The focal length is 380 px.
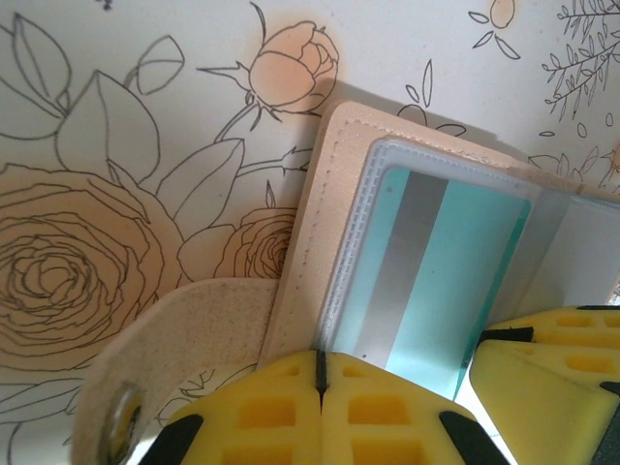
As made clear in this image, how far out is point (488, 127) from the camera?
0.337 feet

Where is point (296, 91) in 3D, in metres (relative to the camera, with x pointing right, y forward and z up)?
(-0.003, 0.074, 0.028)

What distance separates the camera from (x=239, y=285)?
0.082 meters

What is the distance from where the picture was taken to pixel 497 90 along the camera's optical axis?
0.328 feet

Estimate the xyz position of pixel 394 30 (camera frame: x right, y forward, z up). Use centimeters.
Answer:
(1.7, 8.0, 4.3)

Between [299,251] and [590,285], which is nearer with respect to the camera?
[299,251]

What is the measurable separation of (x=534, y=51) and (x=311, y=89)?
0.069 meters

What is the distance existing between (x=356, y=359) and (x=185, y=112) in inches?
2.43

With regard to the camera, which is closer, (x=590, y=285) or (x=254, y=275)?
(x=254, y=275)

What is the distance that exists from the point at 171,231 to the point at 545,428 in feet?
0.323

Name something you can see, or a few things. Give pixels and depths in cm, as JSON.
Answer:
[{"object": "tan leather-like bifold card holder", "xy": [305, 243], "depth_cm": 8.2}, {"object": "teal plastic card", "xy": [465, 281], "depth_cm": 10.7}, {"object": "tan strap", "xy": [195, 330], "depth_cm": 8.0}, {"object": "metal snap", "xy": [121, 422], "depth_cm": 7.6}]

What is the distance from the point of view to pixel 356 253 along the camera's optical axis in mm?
88

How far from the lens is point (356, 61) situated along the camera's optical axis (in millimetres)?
78

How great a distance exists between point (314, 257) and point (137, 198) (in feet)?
0.124

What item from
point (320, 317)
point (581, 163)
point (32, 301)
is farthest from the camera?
point (581, 163)

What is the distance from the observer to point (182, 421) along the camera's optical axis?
6.1cm

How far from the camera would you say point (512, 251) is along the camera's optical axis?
11.5 cm

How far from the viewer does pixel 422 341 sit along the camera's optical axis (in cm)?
10.8
